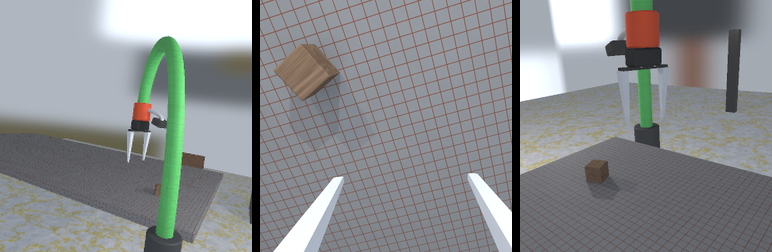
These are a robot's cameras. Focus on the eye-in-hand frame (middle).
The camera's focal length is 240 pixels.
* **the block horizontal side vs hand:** left
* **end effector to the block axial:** 0.093m
